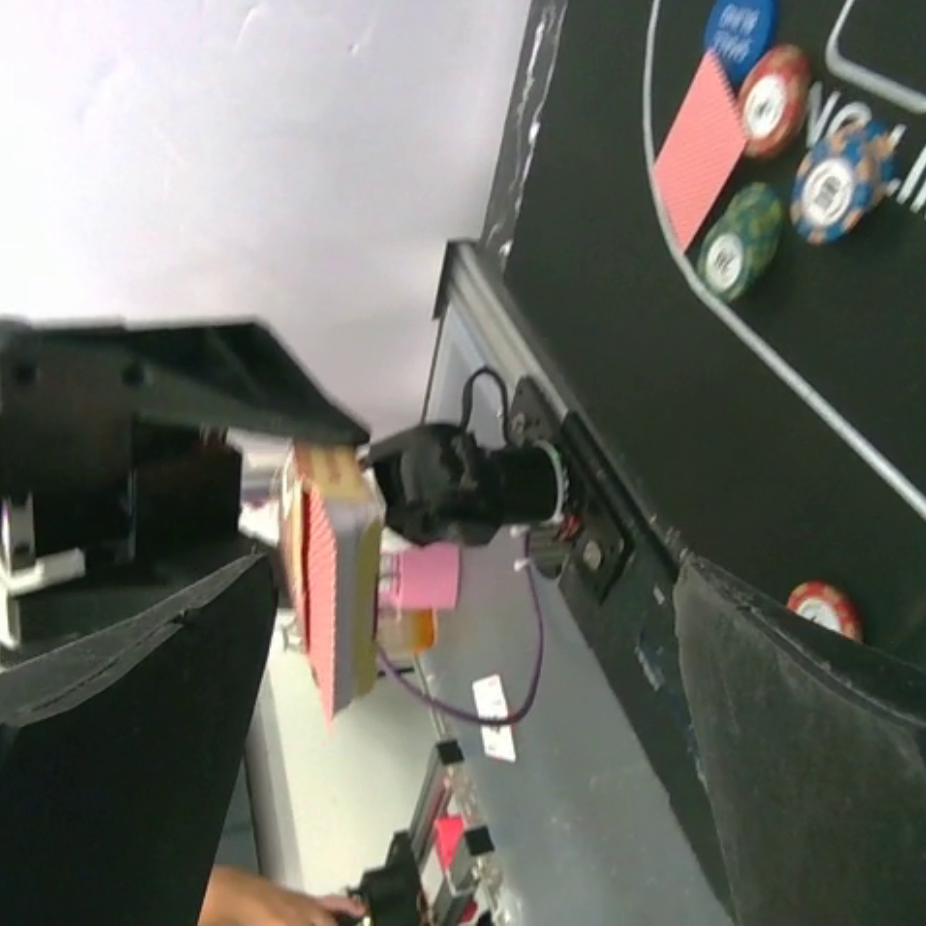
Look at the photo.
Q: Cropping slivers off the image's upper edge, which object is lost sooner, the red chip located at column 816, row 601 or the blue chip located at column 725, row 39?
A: the blue chip
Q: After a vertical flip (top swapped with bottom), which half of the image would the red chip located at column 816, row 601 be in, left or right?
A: right
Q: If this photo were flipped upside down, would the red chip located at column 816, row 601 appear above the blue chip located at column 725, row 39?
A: yes
